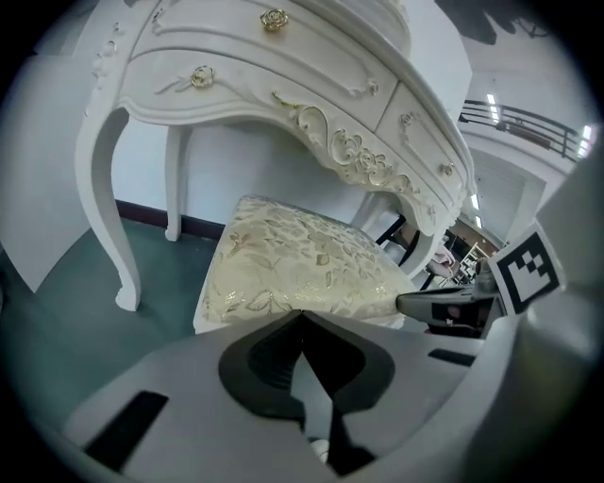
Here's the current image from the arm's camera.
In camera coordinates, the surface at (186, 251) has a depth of 56cm.
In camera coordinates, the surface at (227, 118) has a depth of 13cm.
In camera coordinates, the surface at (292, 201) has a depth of 67cm.
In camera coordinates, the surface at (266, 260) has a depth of 13cm.
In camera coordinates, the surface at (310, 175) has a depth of 61cm.
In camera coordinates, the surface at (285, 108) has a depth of 14cm.
